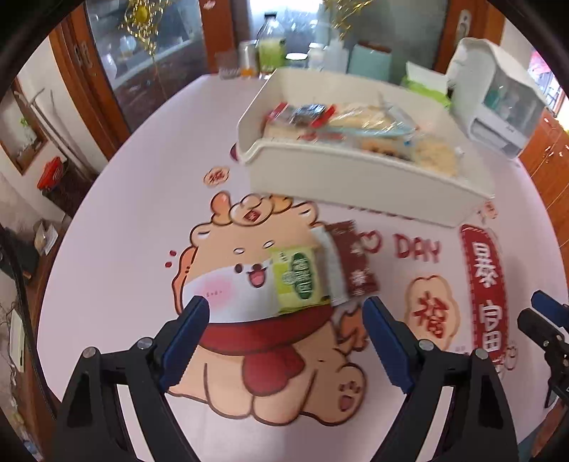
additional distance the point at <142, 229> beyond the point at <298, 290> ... 5.5 cm
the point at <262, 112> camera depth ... 25.5 cm
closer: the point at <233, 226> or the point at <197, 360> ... The point at <197, 360>
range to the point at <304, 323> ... 19.1 cm
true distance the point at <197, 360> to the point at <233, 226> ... 14.7 cm
